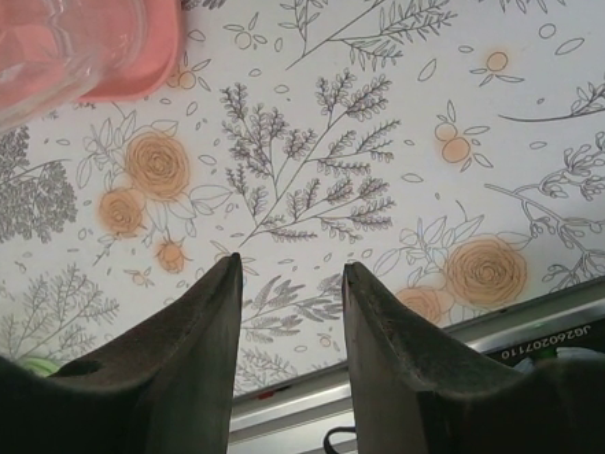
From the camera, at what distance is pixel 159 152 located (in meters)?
0.290

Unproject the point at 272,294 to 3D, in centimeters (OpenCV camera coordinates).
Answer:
(-1.7, 3.8, 30.8)

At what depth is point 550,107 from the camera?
0.762 feet

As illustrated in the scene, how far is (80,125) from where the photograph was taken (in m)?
0.296

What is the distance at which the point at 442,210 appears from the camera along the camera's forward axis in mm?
264

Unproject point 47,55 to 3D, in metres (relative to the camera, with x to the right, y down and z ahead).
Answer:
(-0.089, -0.060, 0.184)

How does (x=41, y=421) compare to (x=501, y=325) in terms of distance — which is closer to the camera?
(x=41, y=421)

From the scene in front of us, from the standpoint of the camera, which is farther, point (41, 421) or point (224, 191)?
point (224, 191)

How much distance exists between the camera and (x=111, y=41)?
22.8 centimetres

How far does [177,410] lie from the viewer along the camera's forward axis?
0.071 metres

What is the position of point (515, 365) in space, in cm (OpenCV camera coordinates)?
(10.7, 7.0, 27.5)

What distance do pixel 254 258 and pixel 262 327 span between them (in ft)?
0.147

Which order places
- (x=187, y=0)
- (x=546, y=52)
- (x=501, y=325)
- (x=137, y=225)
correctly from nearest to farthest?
(x=546, y=52), (x=187, y=0), (x=501, y=325), (x=137, y=225)

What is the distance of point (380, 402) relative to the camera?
80 mm

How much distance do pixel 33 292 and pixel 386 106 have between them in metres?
0.263

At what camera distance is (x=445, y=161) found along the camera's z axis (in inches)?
9.97

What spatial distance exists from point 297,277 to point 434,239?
0.078 m

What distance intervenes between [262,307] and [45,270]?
5.79 inches

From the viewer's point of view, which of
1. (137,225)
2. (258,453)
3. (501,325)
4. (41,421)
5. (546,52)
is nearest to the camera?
(41,421)

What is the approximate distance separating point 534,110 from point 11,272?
328mm

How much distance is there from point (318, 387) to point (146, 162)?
0.545 feet

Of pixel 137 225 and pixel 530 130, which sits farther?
pixel 137 225

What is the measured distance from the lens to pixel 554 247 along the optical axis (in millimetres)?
257
